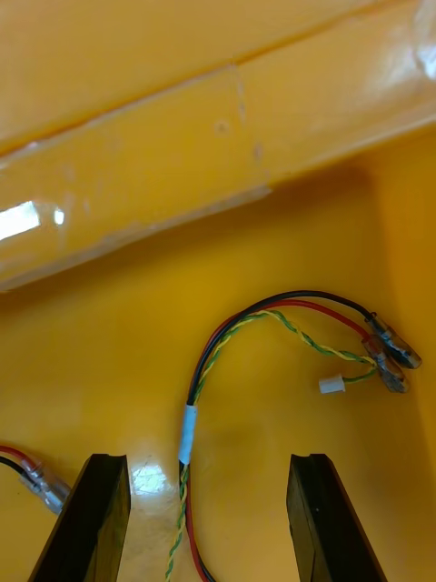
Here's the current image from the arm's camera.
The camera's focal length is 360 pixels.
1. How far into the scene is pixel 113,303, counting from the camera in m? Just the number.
0.118
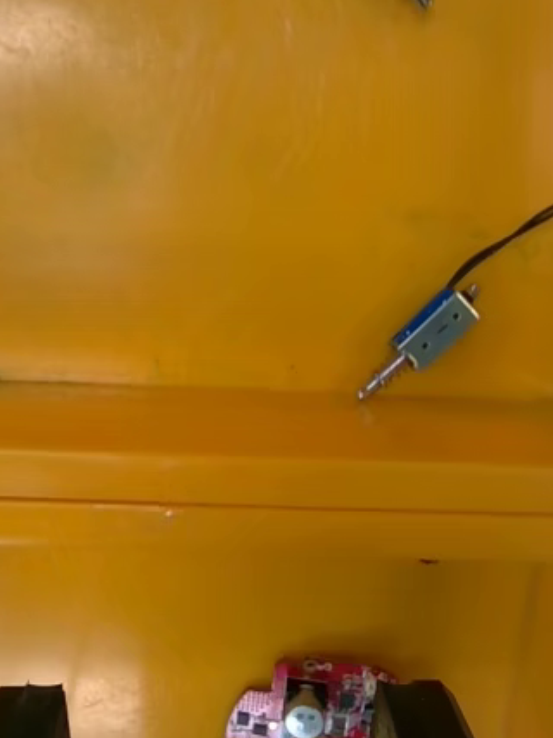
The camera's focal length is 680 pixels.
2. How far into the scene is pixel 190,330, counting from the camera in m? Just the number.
0.254
